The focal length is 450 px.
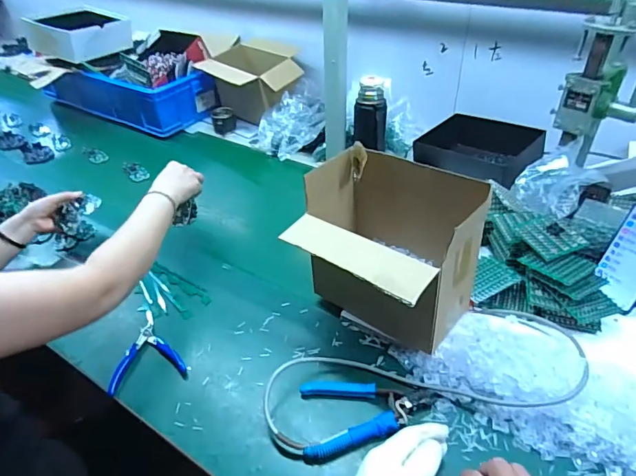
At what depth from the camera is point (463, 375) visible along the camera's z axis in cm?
62.5

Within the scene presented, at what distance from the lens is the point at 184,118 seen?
1322 millimetres

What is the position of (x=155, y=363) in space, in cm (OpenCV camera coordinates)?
(-24.8, 19.2, 68.8)

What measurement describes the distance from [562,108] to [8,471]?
1053mm

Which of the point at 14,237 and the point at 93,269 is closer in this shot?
the point at 93,269

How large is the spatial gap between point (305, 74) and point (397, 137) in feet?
1.16

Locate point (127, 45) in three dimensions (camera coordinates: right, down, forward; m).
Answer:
(-0.588, -0.594, 1.392)

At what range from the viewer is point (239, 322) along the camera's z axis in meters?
0.74

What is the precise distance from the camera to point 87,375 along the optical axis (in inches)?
27.19

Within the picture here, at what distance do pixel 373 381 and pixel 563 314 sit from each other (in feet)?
1.00

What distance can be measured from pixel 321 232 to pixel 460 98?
0.68m

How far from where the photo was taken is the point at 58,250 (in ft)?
2.97

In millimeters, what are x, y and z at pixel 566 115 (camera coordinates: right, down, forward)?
(418, -207, 758)

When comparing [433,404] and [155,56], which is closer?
[433,404]

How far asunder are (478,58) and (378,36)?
256 millimetres

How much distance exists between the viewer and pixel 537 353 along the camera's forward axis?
61.3 cm

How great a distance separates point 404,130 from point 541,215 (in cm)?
47.1

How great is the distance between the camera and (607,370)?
58.6 cm

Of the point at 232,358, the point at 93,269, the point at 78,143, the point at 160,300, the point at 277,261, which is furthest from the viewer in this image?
the point at 78,143

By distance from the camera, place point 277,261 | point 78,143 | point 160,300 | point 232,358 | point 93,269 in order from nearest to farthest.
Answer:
point 93,269, point 232,358, point 160,300, point 277,261, point 78,143

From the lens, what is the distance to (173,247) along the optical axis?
91.0 centimetres

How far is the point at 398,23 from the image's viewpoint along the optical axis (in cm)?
111.5
